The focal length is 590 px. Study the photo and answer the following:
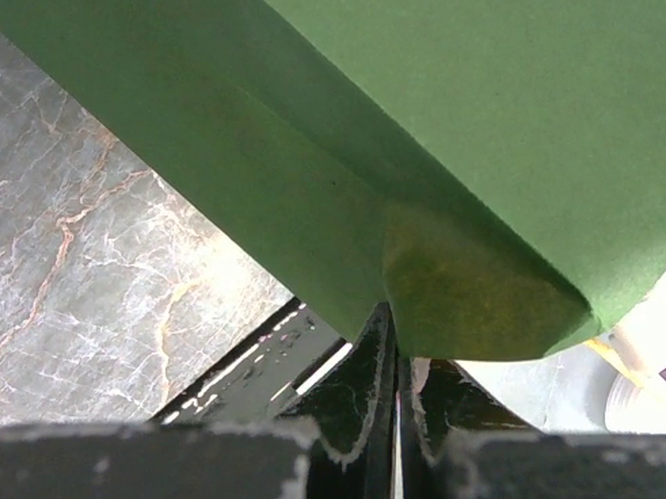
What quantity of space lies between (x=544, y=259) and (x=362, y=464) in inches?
2.29

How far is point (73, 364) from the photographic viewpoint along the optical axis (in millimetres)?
299

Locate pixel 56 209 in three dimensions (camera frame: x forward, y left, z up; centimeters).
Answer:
(27.9, 12.3, 1.8)

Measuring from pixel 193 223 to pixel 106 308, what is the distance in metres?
0.059

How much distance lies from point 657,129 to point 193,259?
0.265 m

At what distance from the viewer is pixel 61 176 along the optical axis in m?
0.278

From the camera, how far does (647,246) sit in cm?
9.0

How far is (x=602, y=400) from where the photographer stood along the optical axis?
2.147 feet

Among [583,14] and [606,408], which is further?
[606,408]

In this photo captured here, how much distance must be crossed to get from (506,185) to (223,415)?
0.984ft

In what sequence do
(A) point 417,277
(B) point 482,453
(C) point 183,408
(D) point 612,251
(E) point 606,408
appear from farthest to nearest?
(E) point 606,408, (C) point 183,408, (A) point 417,277, (D) point 612,251, (B) point 482,453

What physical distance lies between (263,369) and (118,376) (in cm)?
8.5

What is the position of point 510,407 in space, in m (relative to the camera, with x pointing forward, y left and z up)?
(0.536, -0.167, -0.148)

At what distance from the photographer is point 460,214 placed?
9.6cm

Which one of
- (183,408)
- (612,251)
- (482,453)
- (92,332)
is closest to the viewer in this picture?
(482,453)

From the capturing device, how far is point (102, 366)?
0.307 meters

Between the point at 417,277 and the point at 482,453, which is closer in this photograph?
the point at 482,453

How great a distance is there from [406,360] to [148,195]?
0.229 meters

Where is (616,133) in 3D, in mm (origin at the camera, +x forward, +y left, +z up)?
(91, -47, 19)

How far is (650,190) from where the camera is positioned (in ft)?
0.297

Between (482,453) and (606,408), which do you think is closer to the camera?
(482,453)

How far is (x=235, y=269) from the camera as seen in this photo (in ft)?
1.113

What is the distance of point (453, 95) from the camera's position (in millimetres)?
91
